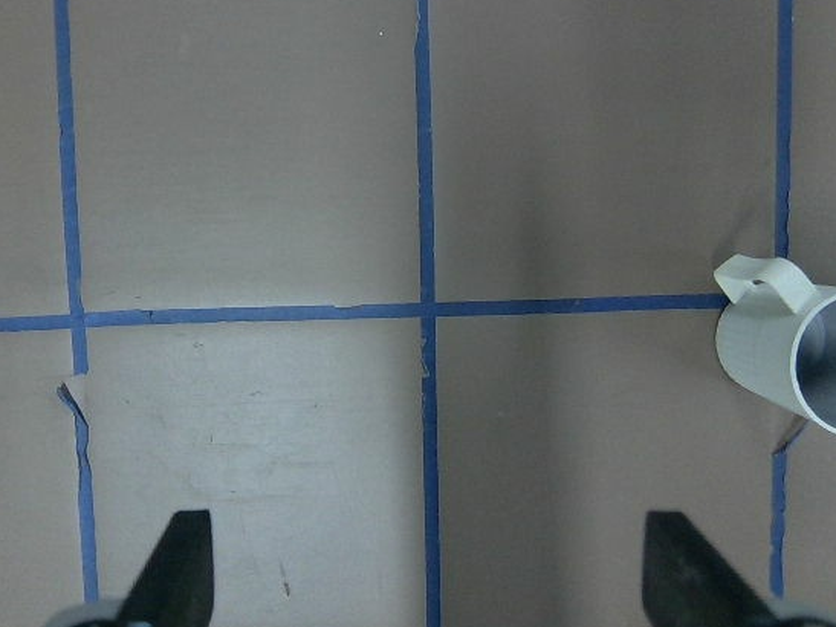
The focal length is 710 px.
Along the approach axis only, how far from the fingertips to the cup? 9.1 inches.
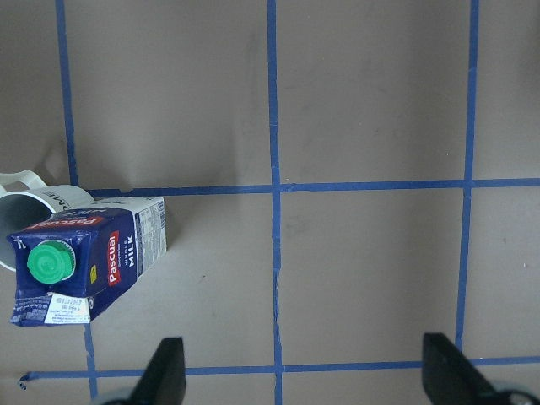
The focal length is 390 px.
Along the approach axis only, how far from the fingertips to the milk? 5.2 inches.
